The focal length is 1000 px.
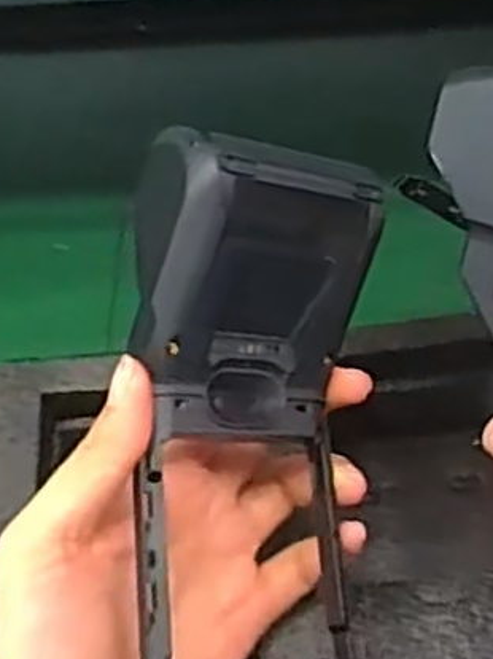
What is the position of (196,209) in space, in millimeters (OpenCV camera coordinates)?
(-15, -36, 300)

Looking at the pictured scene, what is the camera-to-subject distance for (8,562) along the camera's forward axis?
0.301 meters

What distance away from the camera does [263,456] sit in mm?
365

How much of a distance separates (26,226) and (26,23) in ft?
0.655

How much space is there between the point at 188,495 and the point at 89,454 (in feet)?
0.163

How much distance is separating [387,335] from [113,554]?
0.170 metres

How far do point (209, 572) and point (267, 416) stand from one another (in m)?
0.055

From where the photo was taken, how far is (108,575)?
311mm

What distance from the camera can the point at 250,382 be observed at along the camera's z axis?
1.102ft

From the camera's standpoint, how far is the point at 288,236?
322 millimetres

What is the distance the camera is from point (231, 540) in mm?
352

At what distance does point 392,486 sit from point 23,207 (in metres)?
0.304

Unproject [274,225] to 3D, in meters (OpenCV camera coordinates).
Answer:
(0.009, -0.034, 0.321)

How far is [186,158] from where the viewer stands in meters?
0.298

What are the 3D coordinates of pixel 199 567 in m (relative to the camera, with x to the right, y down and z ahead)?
(-0.015, 0.077, 0.343)

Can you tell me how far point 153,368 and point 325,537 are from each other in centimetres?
8.2

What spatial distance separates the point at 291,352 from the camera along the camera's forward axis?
13.34 inches

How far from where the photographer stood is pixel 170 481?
33.6cm
